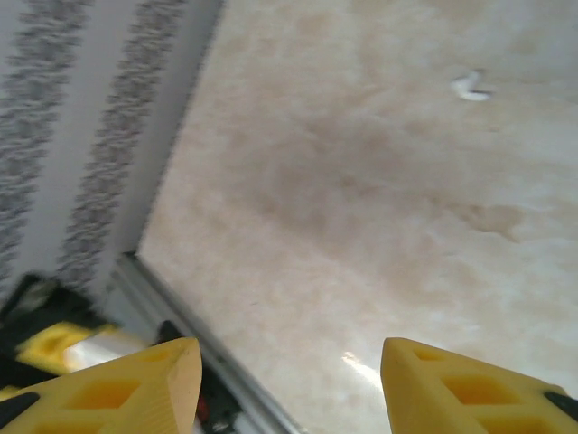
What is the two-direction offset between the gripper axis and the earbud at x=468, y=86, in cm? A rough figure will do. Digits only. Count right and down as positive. [16, -4]
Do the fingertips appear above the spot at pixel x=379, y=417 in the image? yes
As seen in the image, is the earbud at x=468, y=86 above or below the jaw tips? above
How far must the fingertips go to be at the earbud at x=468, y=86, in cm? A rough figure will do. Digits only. 32
